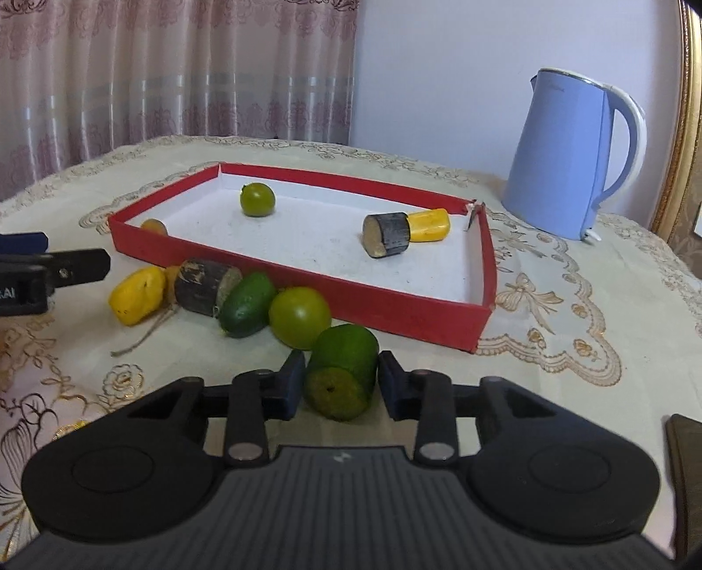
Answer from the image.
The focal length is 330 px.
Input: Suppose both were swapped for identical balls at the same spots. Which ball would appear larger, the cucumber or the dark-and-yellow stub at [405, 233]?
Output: the cucumber
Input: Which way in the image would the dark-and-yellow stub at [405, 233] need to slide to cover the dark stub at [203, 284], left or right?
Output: left
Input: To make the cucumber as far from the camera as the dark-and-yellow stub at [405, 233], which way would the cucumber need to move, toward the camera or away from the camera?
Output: away from the camera
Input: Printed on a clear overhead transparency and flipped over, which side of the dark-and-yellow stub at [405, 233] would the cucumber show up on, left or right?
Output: right
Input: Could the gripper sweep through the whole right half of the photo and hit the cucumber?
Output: no
